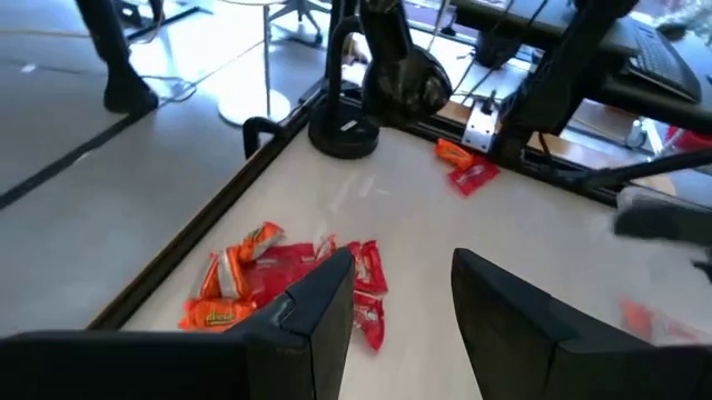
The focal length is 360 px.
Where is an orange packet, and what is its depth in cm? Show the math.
Pixel: (448, 150)
Endpoints: (436, 144), (471, 165)
Apparent size = sqrt((471 - 436)^2 + (165 - 144)^2) = 41 px
Real size: about 7.3 cm
Distance = focal length * real size / apparent size = 360 * 7.3 / 41 = 64.1 cm
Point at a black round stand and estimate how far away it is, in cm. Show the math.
Pixel: (342, 132)
Endpoints: (308, 129), (377, 135)
Apparent size = sqrt((377 - 308)^2 + (135 - 129)^2) = 69 px
Real size: about 12.0 cm
Distance = focal length * real size / apparent size = 360 * 12.0 / 69 = 62.6 cm
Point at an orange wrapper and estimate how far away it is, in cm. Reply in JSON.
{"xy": [263, 238], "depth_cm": 45.9}
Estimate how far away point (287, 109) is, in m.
2.222
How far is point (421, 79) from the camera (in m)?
0.477
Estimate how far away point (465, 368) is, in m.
0.409
